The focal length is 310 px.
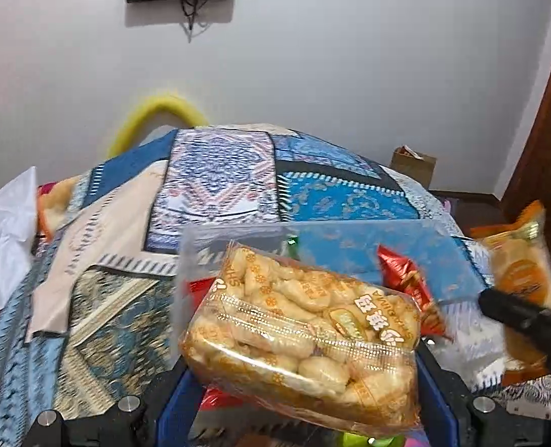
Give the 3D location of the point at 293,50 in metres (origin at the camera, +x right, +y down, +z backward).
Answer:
(0.055, -0.710, -1.130)

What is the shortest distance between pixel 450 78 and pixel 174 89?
1.306m

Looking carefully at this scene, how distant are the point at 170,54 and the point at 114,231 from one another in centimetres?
98.3

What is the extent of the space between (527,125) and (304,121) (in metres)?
1.510

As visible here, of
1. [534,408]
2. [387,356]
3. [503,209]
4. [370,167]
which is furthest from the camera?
[503,209]

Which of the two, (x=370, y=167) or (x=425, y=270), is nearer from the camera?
(x=425, y=270)

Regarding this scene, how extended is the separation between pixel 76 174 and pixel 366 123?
1.363 metres

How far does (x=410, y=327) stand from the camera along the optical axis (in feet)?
0.305

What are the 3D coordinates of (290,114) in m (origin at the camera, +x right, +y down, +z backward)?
(0.059, -0.478, -1.305)

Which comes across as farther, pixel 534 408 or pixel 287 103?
pixel 287 103

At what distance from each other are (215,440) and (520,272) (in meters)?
0.236

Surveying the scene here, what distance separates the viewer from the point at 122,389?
8.69 inches

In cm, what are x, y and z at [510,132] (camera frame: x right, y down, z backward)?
(150.3, -65.7, -155.4)

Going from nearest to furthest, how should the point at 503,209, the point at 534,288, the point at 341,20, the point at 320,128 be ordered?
the point at 534,288
the point at 341,20
the point at 320,128
the point at 503,209

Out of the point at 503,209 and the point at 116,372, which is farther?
the point at 503,209

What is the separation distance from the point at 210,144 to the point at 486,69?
1.638 metres

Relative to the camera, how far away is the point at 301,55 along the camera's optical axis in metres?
1.150

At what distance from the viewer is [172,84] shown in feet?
3.656

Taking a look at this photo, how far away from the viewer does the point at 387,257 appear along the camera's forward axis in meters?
0.270

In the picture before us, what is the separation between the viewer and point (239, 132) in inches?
21.82

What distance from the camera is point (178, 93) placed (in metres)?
1.144

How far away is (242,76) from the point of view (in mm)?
1160

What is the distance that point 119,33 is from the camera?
92.4cm
